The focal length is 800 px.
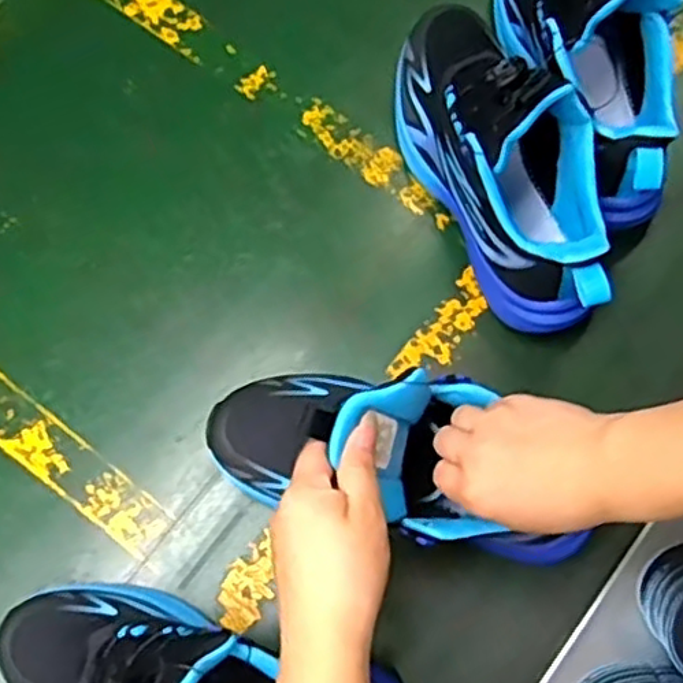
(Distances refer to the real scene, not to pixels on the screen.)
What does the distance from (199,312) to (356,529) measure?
9.67 inches

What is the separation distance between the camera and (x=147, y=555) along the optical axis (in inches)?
20.26

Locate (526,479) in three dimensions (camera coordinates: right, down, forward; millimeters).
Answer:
(90, 67, 375)

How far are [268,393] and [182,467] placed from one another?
0.275 feet

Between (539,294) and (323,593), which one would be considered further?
(539,294)

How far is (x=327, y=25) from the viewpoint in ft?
2.053

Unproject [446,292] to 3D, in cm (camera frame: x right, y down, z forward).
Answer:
(7.5, -3.3, 55.9)

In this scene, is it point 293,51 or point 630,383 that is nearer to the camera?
point 630,383

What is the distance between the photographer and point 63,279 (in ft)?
1.896

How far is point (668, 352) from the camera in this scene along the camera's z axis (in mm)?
556

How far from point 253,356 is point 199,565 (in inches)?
5.64

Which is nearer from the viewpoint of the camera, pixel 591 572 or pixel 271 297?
pixel 591 572

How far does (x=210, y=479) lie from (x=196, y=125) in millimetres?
262

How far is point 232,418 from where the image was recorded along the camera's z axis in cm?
48.8

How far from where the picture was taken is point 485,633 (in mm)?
490

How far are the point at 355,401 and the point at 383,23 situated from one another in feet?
1.126

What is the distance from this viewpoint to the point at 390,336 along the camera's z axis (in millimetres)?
559

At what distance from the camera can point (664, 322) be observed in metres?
0.559

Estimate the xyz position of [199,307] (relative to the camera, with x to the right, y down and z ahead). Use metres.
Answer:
(-0.097, -0.022, 0.565)

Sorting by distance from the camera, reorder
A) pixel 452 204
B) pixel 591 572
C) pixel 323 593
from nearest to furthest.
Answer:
pixel 323 593 → pixel 591 572 → pixel 452 204

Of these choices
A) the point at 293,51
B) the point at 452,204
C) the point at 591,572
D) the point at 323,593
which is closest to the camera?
the point at 323,593

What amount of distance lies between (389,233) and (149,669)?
33.2cm

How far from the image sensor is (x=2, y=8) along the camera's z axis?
651 millimetres
